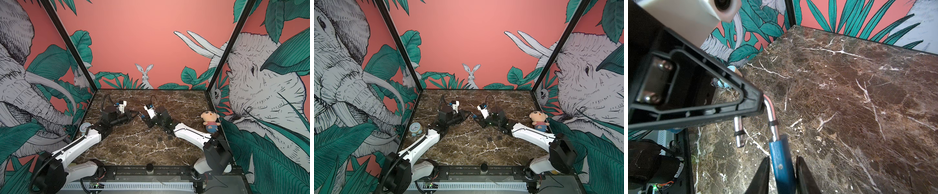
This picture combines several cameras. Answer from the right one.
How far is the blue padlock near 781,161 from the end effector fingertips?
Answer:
25 millimetres.
